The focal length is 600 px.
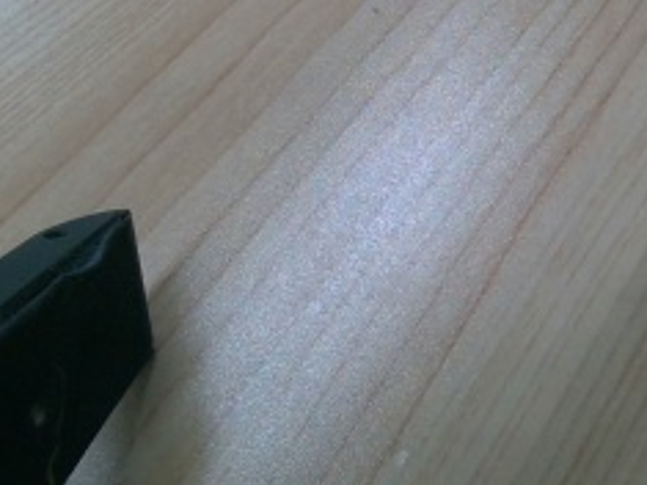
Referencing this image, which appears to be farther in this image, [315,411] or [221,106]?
[221,106]

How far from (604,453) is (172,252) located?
0.08 metres

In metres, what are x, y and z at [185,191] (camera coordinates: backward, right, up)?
(-0.112, -0.024, 0.009)

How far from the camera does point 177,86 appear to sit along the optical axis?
0.395ft

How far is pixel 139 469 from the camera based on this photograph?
94 millimetres

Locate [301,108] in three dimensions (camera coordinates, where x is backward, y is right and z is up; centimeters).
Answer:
(-11.6, -0.4, 2.6)

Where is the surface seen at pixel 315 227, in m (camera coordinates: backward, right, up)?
(-0.106, -0.001, 0.003)

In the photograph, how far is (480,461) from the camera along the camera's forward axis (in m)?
0.09

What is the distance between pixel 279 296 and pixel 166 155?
0.116 feet

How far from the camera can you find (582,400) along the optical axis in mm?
90

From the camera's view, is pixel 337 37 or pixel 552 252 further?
pixel 337 37

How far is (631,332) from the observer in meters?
0.09

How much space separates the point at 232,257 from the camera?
10.6cm

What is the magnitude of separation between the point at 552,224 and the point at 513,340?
22 millimetres

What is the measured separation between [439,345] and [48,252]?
57mm

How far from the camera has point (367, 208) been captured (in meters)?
0.11

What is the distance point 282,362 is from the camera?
0.321 feet

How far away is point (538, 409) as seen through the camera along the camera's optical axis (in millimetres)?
90

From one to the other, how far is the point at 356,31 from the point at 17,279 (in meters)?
0.08

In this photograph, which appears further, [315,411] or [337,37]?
[337,37]
